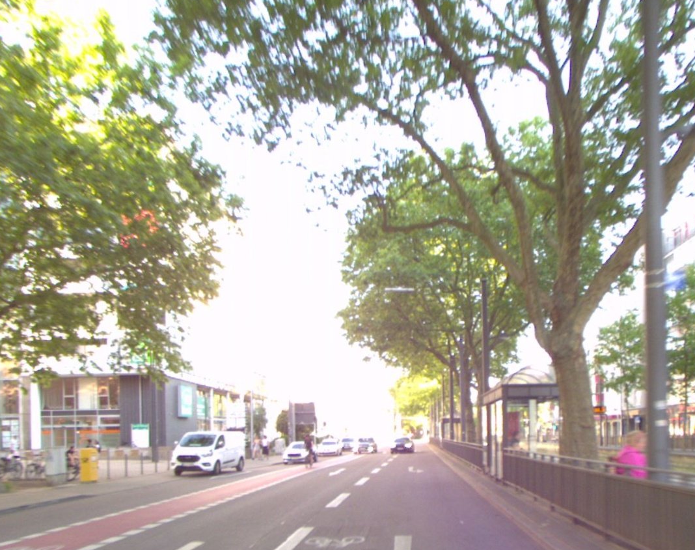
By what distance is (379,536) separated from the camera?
904 centimetres

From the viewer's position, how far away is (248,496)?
16.7 meters

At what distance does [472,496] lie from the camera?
14024 mm

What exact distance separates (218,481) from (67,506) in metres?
7.27

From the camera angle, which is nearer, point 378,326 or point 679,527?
point 679,527

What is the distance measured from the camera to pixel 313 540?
8.90 m

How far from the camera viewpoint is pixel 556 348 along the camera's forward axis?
12424mm

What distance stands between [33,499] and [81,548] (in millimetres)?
9288

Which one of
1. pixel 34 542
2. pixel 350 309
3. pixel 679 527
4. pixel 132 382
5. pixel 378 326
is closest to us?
pixel 679 527

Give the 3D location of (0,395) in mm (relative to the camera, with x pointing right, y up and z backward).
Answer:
(-29139, -10343, -51623)

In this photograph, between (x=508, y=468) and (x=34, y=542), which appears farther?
(x=508, y=468)

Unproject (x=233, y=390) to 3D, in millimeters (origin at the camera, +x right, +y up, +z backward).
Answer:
(-12735, -12961, -66972)

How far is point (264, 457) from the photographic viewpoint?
40.6m

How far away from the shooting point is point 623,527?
590cm

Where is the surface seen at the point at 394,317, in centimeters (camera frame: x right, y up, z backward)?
(275, -242, -3428)

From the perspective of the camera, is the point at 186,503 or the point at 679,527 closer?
the point at 679,527

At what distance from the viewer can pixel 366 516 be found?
1134cm

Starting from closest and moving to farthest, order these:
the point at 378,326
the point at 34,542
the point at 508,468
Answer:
the point at 34,542 < the point at 508,468 < the point at 378,326

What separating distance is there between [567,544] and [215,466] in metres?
20.9

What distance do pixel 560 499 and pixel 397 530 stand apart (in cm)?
287

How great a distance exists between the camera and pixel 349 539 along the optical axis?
890cm

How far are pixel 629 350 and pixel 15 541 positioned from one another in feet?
139

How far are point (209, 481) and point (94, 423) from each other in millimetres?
29935
